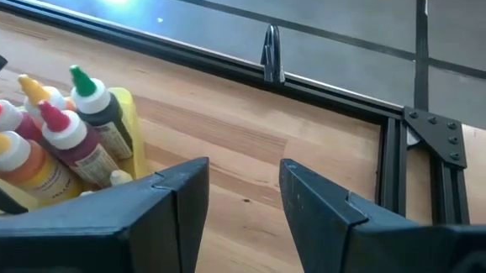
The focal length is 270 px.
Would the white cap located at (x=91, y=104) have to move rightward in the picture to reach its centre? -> yes
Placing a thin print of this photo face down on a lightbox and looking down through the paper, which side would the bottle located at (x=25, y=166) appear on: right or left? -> right
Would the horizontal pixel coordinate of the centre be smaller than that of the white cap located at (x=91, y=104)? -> no
